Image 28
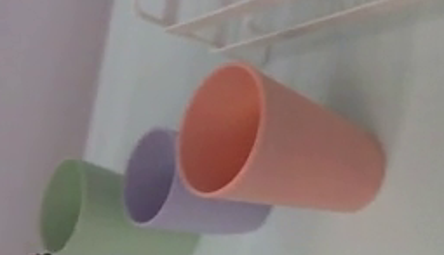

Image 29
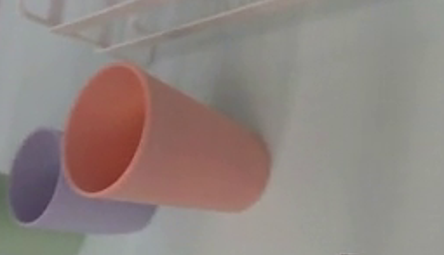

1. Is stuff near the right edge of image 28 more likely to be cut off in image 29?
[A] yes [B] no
B
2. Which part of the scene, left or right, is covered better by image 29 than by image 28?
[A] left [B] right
B
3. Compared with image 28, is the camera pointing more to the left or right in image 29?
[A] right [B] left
A
